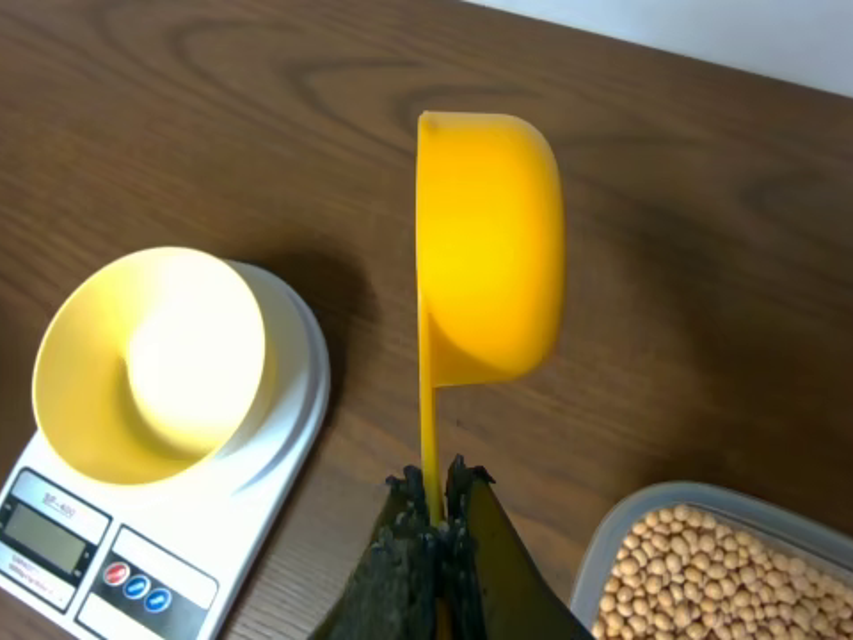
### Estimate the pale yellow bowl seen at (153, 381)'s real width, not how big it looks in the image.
Roughly 11.8 centimetres

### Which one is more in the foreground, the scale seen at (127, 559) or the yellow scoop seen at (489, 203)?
The yellow scoop

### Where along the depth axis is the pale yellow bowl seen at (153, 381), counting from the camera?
Roughly 31.7 centimetres

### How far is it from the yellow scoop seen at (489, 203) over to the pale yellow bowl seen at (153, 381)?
Roughly 27.1 centimetres

